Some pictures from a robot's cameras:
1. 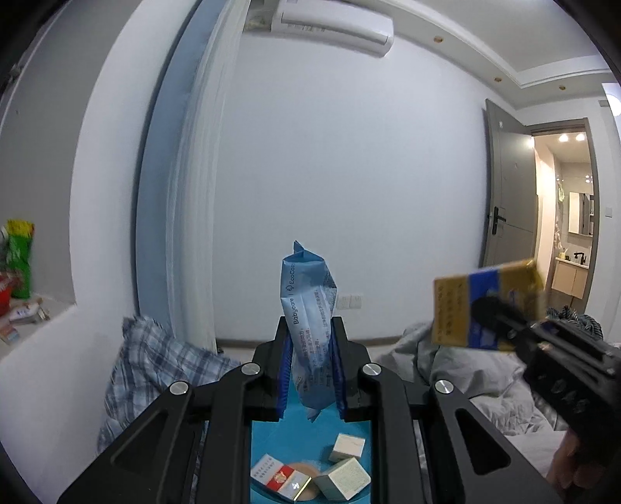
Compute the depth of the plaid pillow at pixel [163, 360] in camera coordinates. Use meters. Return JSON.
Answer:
{"estimate_m": 0.40}
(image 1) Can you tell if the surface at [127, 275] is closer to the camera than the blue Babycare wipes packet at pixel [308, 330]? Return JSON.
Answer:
{"estimate": false}
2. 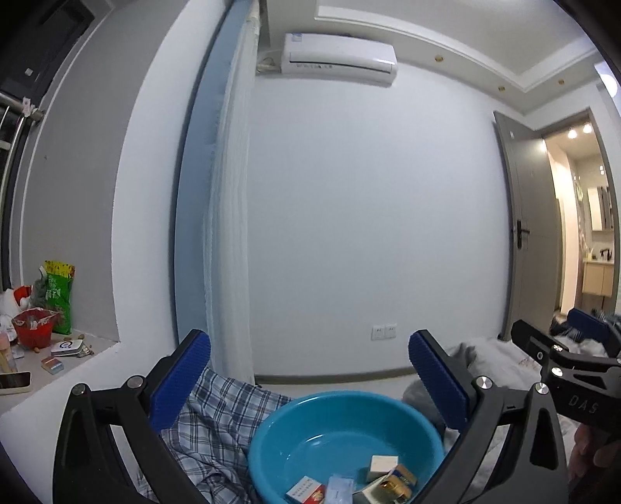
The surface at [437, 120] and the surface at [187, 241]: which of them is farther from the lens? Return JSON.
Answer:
{"estimate": "surface at [437, 120]"}
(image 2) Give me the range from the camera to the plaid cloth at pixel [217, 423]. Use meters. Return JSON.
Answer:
{"estimate_m": 0.37}
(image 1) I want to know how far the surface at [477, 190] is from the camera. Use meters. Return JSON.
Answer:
{"estimate_m": 1.51}
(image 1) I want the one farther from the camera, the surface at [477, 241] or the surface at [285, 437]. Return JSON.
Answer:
{"estimate": "surface at [477, 241]"}
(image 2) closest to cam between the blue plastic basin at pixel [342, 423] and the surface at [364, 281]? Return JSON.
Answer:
{"estimate": "blue plastic basin at pixel [342, 423]"}
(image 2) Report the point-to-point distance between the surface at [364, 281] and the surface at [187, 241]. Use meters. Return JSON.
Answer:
{"estimate_m": 1.02}
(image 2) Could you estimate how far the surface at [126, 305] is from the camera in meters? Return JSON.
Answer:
{"estimate_m": 0.50}
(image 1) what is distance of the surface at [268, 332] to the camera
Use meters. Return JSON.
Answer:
{"estimate_m": 1.43}
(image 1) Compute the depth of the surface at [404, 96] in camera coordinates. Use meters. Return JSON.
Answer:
{"estimate_m": 1.26}
